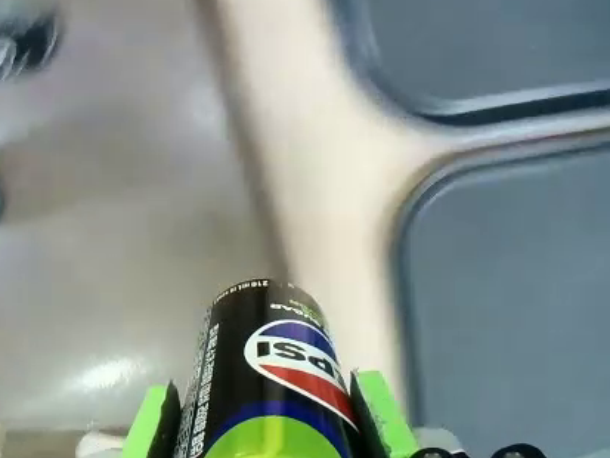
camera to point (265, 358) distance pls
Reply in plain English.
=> In this image, the depth of point (265, 358) is roughly 13 centimetres.
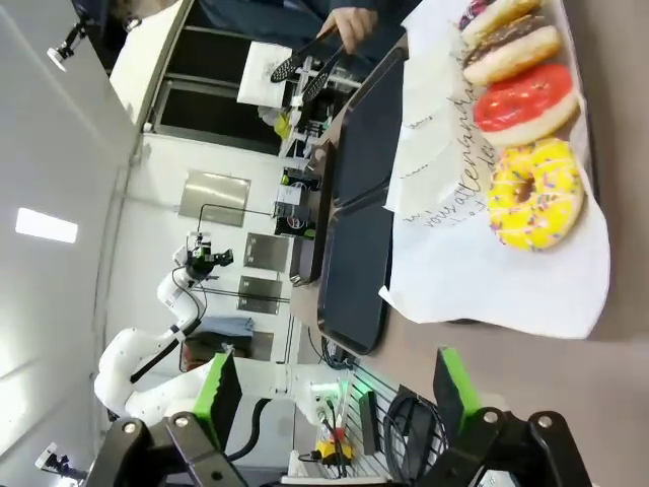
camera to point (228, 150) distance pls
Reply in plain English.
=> In this image, the depth of point (228, 150) is roughly 268 centimetres.
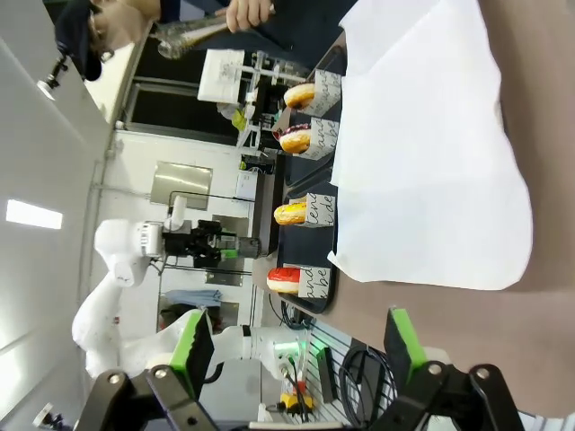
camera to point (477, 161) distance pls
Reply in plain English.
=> In this image, the depth of point (477, 161) is roughly 23 centimetres.
